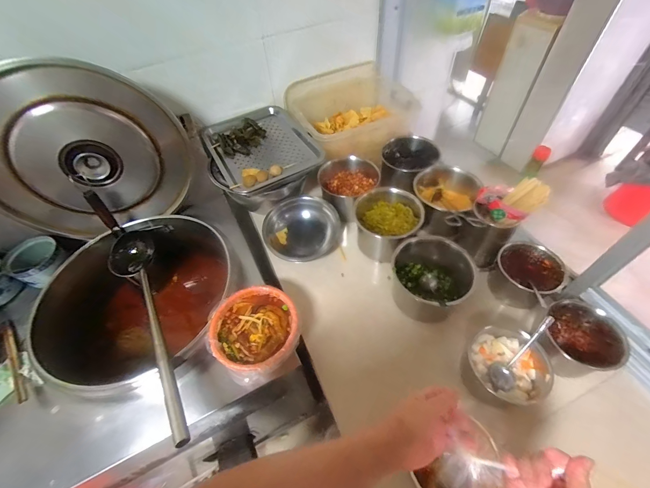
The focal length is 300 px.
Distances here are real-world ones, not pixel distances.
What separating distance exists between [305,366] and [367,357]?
0.147 m

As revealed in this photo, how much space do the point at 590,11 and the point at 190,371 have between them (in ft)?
7.352

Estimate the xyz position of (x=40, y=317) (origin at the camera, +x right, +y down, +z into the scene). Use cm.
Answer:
(-73.7, 19.1, 78.3)

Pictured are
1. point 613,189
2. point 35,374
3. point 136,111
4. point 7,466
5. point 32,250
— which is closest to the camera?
point 7,466

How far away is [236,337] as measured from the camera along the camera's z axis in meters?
0.643

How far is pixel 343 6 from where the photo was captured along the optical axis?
0.922 m

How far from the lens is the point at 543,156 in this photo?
2.072 ft

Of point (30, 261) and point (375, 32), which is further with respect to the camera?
point (375, 32)

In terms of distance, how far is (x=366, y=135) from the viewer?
90.1 cm

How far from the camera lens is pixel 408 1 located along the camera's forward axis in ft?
3.027

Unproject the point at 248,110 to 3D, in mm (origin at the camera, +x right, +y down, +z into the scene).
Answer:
(-238, -413, 942)

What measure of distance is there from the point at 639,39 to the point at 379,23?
1820 mm

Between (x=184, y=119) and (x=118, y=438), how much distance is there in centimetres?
77.7

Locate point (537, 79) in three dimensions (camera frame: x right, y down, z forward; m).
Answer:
(1.268, -0.980, 1.808)

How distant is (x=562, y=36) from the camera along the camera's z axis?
63.16 inches

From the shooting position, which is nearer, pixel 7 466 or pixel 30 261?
pixel 7 466

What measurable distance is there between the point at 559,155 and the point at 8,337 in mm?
3052

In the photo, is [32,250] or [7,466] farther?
[32,250]

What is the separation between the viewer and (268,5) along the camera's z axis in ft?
2.598

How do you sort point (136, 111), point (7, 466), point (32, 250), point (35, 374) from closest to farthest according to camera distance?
1. point (7, 466)
2. point (35, 374)
3. point (32, 250)
4. point (136, 111)

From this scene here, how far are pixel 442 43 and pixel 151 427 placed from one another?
1.399 metres

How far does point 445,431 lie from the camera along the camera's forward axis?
0.409 m

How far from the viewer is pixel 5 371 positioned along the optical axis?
2.149 ft
